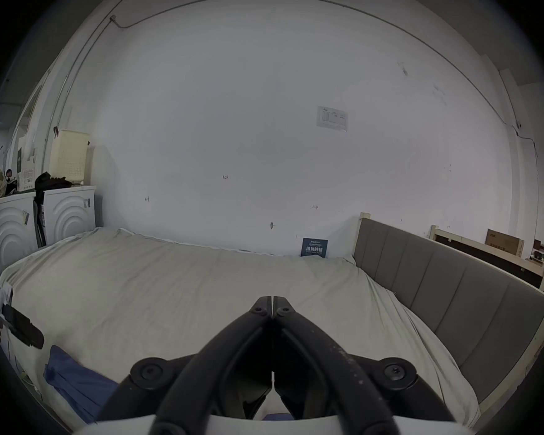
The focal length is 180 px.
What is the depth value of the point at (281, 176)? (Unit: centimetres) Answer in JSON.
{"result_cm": 112.0}
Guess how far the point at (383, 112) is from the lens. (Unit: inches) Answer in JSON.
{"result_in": 40.4}
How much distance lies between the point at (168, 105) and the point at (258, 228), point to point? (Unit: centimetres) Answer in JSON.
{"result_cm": 119.3}
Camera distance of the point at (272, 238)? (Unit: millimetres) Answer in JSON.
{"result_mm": 1177}
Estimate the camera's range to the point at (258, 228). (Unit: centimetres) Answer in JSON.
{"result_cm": 116.8}
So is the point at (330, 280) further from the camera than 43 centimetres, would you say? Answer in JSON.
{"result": true}
